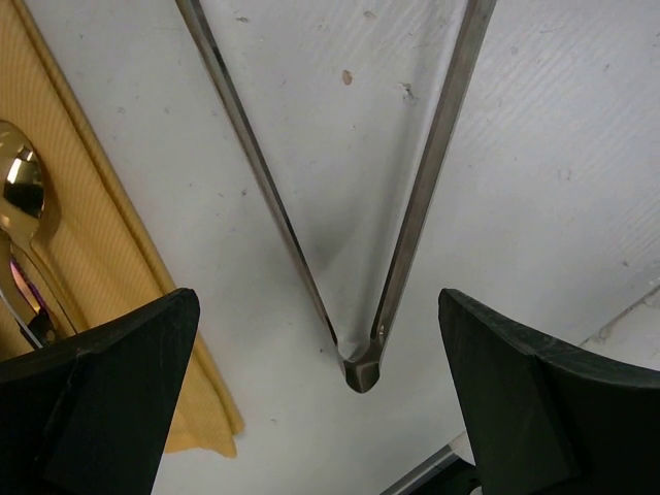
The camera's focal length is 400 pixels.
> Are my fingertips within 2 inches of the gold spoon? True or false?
false
